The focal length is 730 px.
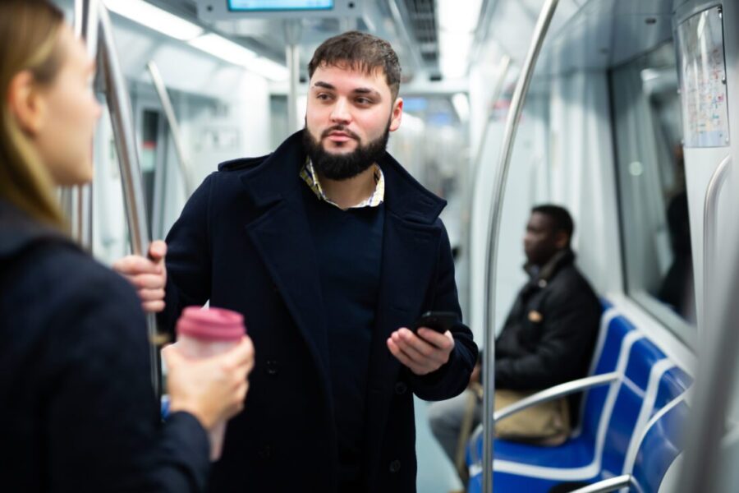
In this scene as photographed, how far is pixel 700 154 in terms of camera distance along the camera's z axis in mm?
2334

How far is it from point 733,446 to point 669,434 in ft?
2.35

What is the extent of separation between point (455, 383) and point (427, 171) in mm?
8543

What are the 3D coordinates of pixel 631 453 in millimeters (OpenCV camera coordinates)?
(1046, 827, 2930)

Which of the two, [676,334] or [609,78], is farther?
[609,78]

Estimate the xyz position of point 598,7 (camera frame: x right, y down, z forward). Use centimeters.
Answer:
(90, -94, 291)

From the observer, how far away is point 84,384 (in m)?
0.80

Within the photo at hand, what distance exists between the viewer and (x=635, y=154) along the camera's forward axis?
4.71 m

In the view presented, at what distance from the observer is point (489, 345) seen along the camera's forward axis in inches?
86.9

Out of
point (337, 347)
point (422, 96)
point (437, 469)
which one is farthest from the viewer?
point (422, 96)

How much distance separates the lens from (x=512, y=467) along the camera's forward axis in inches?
136

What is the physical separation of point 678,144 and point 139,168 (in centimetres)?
375

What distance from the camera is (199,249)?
5.78ft

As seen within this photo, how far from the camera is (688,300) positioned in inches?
156

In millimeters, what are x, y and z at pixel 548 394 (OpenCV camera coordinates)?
(791, 653, 3238)

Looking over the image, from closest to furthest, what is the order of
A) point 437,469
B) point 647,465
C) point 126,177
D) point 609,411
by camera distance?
point 126,177, point 647,465, point 609,411, point 437,469

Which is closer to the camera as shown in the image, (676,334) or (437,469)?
(676,334)

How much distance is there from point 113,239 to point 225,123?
5.17 ft

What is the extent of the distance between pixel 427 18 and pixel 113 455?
4456mm

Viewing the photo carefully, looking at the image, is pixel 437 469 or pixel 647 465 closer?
pixel 647 465

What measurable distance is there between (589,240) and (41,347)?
427 centimetres

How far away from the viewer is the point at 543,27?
2023mm

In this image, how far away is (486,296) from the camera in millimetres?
2240
